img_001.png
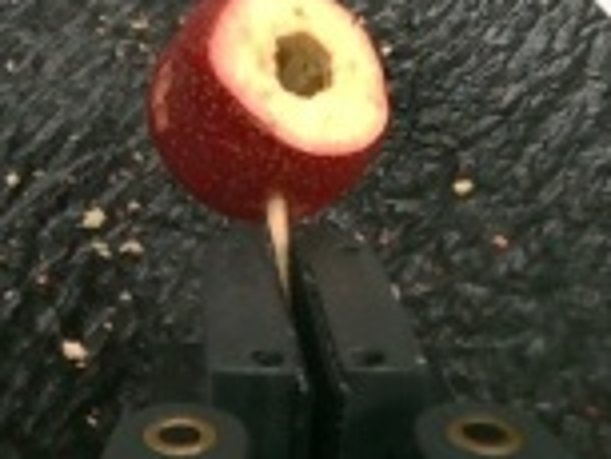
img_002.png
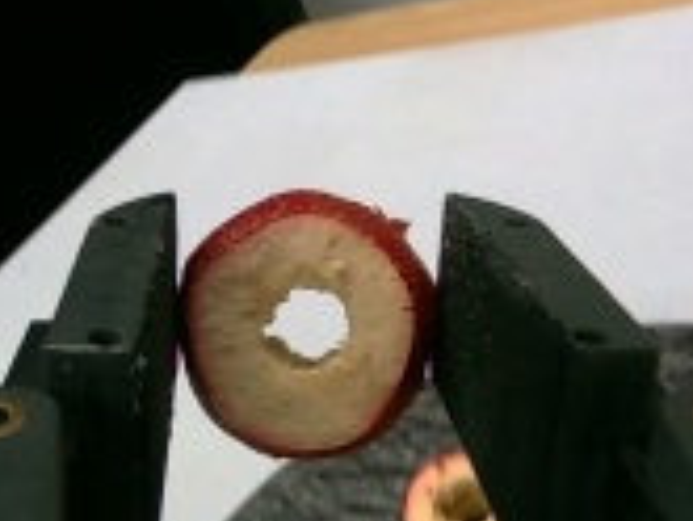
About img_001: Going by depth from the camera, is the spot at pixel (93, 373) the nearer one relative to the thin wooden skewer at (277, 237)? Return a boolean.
false
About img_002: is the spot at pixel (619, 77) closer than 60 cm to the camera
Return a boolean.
true
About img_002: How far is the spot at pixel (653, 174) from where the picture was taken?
The camera is 31.1 cm from the spot at pixel (653, 174).
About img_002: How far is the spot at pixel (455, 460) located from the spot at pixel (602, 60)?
Best guess: 22.9 cm.
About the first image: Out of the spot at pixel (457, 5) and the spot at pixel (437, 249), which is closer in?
That's the spot at pixel (437, 249).
